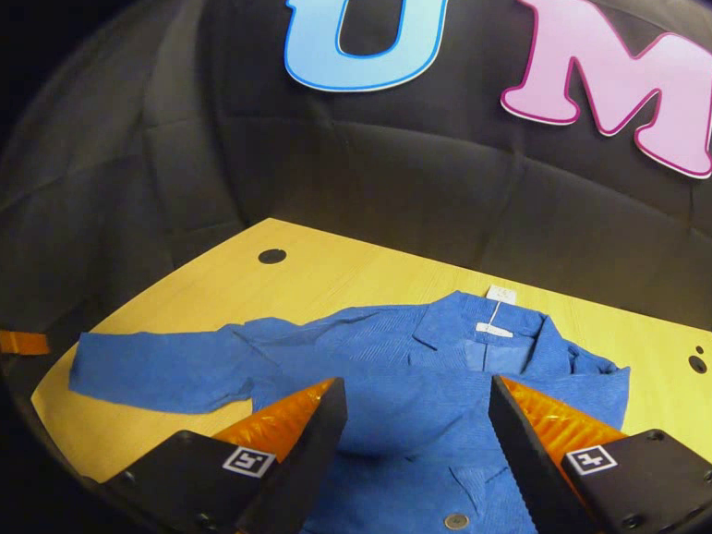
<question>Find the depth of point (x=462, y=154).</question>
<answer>15.7 inches</answer>
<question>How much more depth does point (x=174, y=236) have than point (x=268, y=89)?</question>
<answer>9.0 inches</answer>
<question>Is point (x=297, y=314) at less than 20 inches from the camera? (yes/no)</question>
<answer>yes</answer>
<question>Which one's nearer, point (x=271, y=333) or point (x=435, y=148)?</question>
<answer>point (x=271, y=333)</answer>
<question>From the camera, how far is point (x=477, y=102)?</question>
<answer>13.3 inches</answer>
